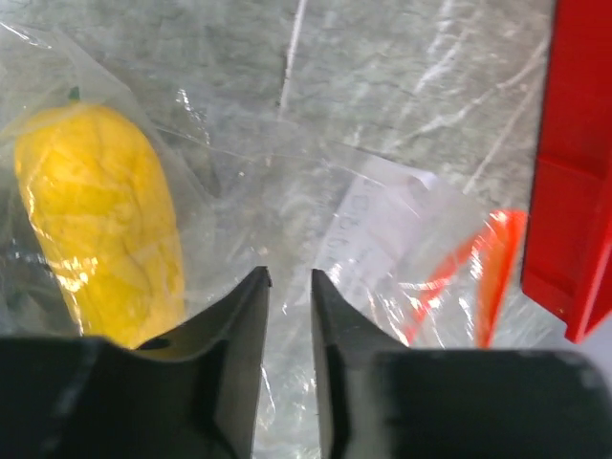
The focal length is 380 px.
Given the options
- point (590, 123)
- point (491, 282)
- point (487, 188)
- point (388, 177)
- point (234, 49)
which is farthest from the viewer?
point (491, 282)

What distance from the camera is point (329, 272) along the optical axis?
262 millimetres

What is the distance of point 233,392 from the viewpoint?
0.07 m

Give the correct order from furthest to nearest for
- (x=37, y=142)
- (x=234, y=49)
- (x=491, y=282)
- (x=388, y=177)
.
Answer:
(x=491, y=282), (x=388, y=177), (x=234, y=49), (x=37, y=142)

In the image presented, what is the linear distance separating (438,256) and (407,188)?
0.09 metres

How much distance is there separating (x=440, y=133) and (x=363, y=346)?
21.6 cm

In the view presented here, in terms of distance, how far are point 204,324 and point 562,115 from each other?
0.32 m

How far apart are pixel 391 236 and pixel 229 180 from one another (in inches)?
5.45

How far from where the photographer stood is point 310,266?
249 mm

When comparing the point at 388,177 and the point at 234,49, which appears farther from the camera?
the point at 388,177

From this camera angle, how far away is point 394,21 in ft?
0.65

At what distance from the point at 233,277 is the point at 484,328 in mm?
358

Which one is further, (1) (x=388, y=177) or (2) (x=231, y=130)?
(1) (x=388, y=177)

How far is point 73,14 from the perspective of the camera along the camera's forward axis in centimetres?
13.1

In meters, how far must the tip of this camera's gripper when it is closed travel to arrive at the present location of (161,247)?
0.06

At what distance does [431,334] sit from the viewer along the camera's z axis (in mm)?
386

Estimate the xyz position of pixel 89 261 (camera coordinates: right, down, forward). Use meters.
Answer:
(-0.076, 0.010, 0.131)

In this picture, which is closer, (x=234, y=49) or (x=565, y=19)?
(x=234, y=49)

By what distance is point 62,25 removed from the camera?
131 millimetres

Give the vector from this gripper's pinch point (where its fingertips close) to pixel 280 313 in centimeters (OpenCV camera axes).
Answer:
(-1.0, 3.8, 10.6)

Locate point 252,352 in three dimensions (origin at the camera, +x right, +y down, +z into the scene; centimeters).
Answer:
(-1.3, 3.0, 9.4)

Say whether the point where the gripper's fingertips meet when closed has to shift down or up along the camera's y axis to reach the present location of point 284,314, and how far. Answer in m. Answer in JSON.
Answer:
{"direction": "down", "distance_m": 0.039}

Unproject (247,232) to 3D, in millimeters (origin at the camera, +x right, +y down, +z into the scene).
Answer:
(-32, 0, 211)

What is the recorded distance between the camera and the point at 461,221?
1.041 feet

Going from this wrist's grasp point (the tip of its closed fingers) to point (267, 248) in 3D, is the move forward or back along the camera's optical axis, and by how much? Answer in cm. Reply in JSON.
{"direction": "forward", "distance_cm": 7.5}

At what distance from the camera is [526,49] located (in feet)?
0.86

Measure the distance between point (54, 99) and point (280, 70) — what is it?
9.5 centimetres
